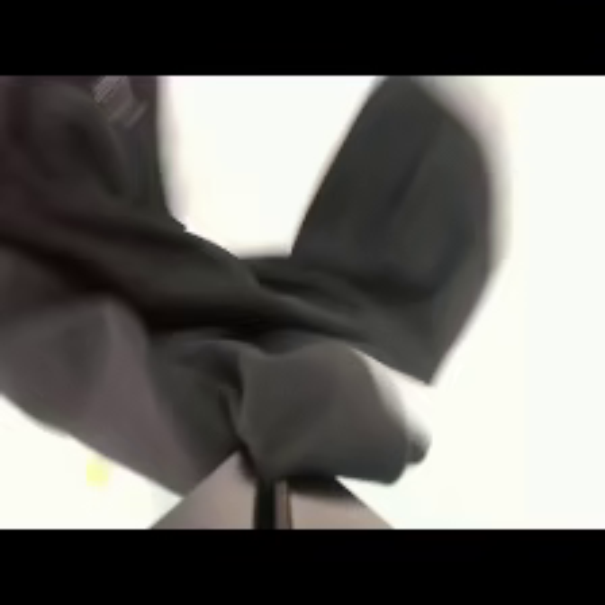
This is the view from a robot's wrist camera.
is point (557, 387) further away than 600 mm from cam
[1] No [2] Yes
[1]
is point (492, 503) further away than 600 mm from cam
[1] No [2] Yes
[1]
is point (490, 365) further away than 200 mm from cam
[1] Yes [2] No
[1]
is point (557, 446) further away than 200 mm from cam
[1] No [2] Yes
[2]
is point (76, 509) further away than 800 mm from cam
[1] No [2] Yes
[1]
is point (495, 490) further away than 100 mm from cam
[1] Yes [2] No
[1]
